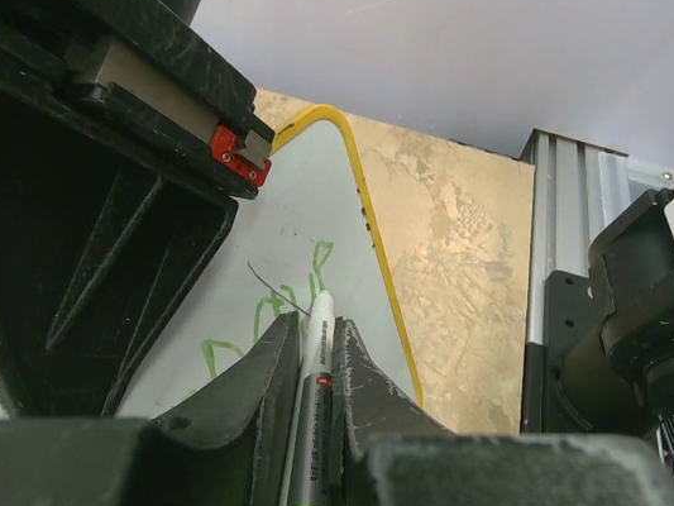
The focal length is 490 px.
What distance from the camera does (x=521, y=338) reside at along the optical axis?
35.9cm

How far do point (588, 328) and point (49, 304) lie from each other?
0.35 metres

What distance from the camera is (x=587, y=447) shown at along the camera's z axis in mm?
34

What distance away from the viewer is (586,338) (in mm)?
300

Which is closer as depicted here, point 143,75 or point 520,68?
point 143,75

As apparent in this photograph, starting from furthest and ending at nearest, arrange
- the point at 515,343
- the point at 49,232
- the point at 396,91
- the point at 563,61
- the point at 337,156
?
the point at 396,91 → the point at 563,61 → the point at 515,343 → the point at 337,156 → the point at 49,232

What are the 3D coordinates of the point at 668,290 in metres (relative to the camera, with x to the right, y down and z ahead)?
(0.142, 0.016, 0.208)

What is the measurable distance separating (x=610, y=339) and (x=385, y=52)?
373 mm

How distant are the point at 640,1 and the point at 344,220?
1.231 feet

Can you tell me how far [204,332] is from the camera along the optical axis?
0.513ft

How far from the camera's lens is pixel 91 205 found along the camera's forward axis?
0.11m

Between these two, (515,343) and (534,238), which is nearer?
(515,343)

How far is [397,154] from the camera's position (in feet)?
1.56

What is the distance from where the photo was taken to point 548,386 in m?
0.32

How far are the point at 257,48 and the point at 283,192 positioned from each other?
0.42m

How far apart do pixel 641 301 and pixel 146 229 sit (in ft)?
0.69

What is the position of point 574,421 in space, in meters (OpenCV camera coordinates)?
(0.148, 0.105, 0.303)

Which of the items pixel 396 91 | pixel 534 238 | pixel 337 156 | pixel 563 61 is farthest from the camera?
pixel 396 91

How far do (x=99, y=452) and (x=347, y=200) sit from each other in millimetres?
179

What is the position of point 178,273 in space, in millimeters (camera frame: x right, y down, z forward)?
(-41, 5, 128)

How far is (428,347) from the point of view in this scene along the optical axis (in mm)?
344

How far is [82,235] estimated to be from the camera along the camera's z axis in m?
0.11
